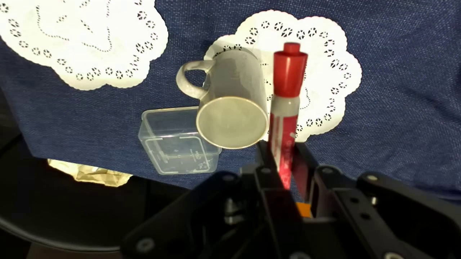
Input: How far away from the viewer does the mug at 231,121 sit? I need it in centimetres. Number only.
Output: 32.3
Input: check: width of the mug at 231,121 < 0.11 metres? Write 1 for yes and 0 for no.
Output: 1
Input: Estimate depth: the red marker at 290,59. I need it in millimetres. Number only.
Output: 141
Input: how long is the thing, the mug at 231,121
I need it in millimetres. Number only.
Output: 127
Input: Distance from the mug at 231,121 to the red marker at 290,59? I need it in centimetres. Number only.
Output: 18.7
